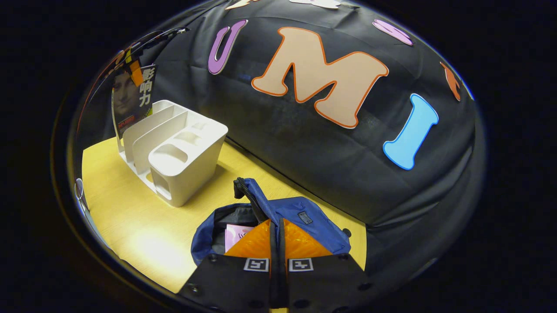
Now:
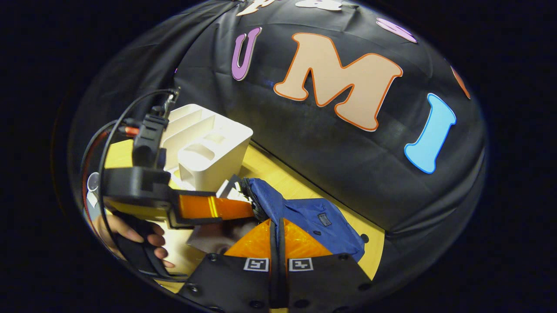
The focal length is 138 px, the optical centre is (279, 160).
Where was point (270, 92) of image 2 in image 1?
[247, 87]
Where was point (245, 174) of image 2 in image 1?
[220, 173]
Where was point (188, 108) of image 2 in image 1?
[159, 104]
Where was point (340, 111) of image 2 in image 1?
[319, 108]
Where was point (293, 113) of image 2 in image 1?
[270, 109]
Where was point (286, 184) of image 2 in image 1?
[263, 182]
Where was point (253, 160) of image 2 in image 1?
[229, 158]
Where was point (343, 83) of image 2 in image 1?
[325, 79]
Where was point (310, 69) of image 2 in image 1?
[291, 64]
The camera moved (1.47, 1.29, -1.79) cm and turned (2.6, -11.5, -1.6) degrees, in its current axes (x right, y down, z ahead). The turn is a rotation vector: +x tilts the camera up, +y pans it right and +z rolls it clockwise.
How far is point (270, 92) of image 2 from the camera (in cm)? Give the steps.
Same point in image 1: (247, 87)
Lens distortion: too large to triangulate
Depth by eye ≈ 46.2 cm
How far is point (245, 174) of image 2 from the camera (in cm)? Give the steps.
Same point in image 1: (220, 173)
Lens distortion: small
Corrected for the turn = (220, 173) rotated by (-2.6, 11.5, 1.6) degrees = (250, 177)
Parallax in x = 250 - 245 = 5 px, too small to triangulate
Depth by eye ≈ 53.8 cm
